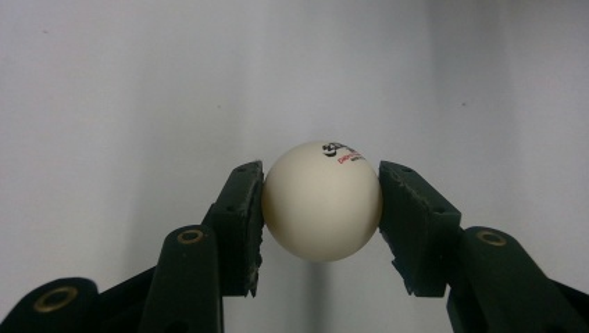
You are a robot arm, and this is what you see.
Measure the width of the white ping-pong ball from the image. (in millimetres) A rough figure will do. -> 32 mm
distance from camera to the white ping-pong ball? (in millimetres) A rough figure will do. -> 73 mm
